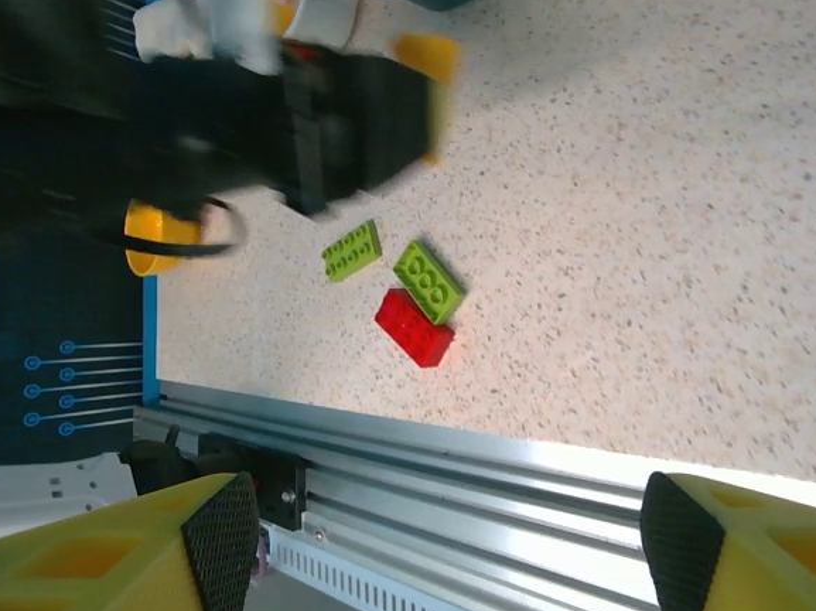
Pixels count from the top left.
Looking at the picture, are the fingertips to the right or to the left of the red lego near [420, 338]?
right
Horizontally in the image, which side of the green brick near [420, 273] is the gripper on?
right
